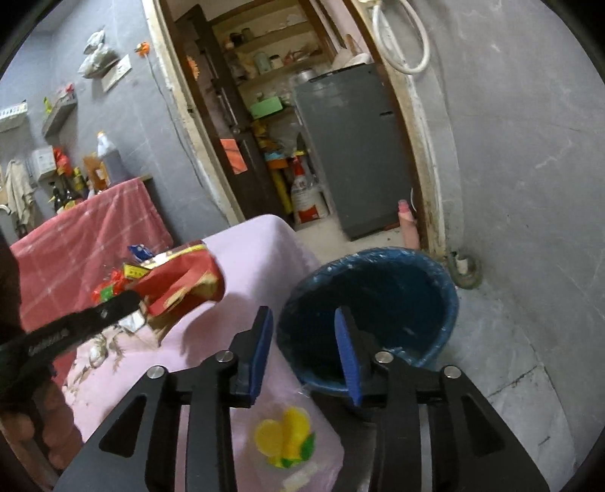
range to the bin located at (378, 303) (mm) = 448
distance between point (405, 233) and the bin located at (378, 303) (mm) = 600
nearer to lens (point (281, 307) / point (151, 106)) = point (281, 307)
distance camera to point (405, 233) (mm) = 935
